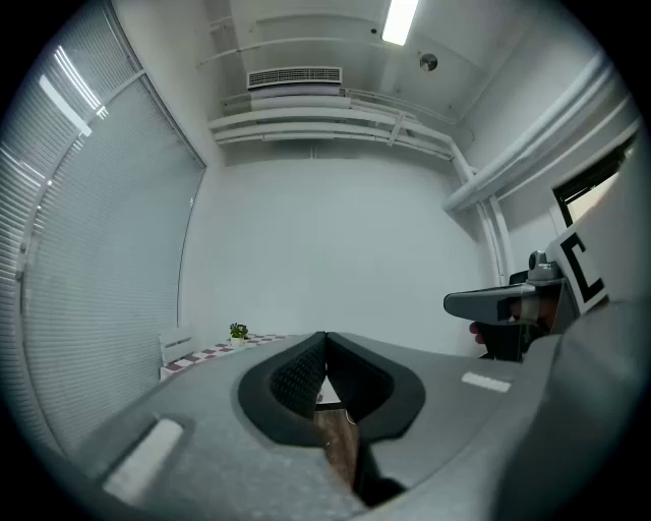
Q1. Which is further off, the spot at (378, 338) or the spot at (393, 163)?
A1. Probably the spot at (393, 163).

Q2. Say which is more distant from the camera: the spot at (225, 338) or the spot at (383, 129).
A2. Farther: the spot at (383, 129)

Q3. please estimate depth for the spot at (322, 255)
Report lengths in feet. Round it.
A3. Looks like 4 ft.

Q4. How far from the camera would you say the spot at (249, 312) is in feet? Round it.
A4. It's about 4 ft away.

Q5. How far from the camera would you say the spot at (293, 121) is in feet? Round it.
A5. 4 ft or so.

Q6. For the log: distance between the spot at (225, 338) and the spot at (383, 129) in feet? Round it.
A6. approx 9 ft

